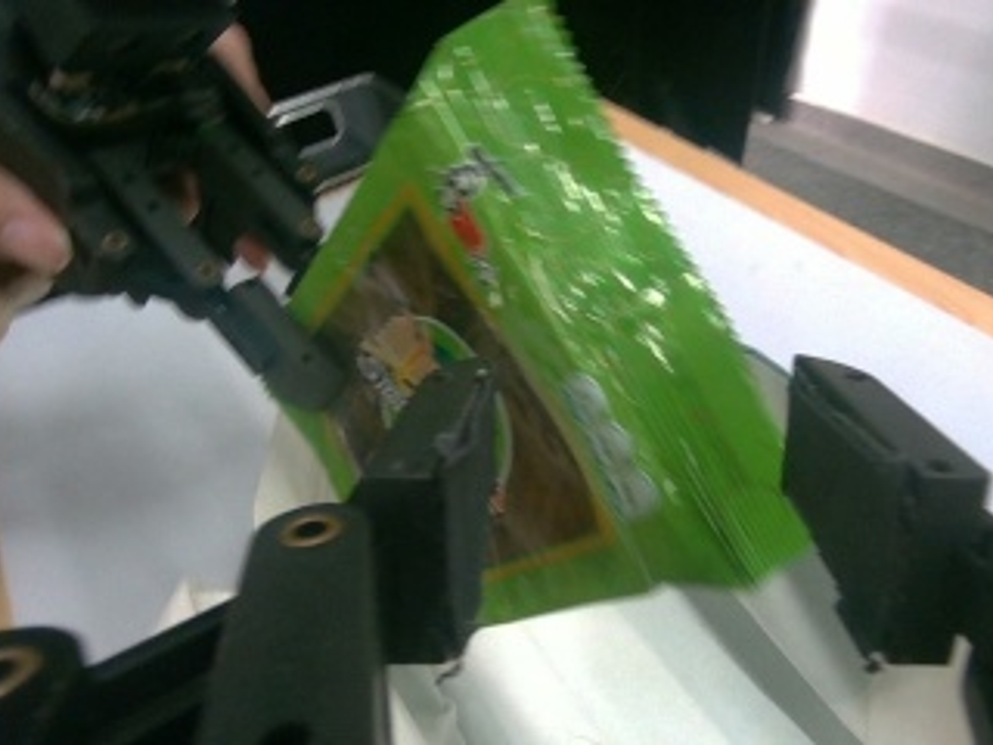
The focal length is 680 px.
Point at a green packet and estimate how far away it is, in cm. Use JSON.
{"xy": [501, 256], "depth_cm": 12.4}
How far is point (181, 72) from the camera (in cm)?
19.9
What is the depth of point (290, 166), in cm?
22.0
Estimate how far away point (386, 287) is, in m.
0.163
